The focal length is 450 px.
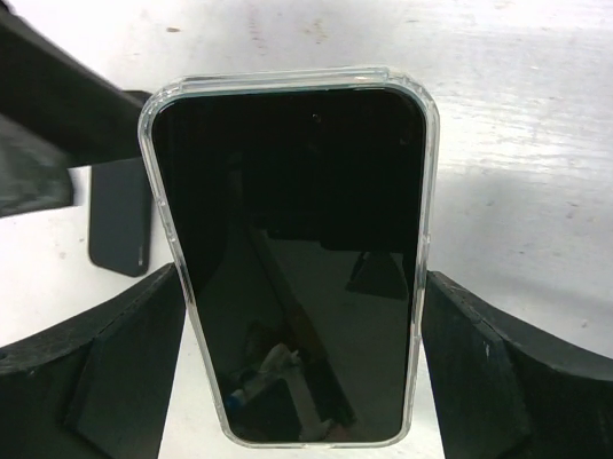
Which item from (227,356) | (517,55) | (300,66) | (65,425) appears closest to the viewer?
(65,425)

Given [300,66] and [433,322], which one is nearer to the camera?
[433,322]

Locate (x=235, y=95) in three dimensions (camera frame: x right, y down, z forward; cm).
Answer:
(-1.6, -3.1, 10.5)

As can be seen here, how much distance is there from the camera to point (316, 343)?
0.149 metres

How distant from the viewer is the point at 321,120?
4.24 inches

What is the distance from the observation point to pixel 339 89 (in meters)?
0.102

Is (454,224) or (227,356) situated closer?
(227,356)

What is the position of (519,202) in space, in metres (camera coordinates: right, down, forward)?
(0.106, -0.014, 0.221)

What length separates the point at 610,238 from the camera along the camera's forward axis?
0.202 metres

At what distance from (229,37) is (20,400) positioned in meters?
0.291

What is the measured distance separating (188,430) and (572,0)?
0.367 metres

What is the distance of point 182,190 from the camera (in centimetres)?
12.0

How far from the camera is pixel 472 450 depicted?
9.9cm

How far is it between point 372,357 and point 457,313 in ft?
0.166

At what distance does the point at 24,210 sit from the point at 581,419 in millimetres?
118

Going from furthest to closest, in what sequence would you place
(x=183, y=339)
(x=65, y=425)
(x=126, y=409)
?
(x=183, y=339) > (x=126, y=409) > (x=65, y=425)

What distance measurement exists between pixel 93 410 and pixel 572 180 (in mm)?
215

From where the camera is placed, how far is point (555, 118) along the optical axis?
0.211 m

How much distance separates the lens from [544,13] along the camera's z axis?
21.1 cm

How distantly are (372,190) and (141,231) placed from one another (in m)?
0.279

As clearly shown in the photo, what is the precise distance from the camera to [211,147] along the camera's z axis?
113mm

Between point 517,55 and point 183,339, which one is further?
point 183,339

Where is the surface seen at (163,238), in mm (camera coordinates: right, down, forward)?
(-111, 7, 353)
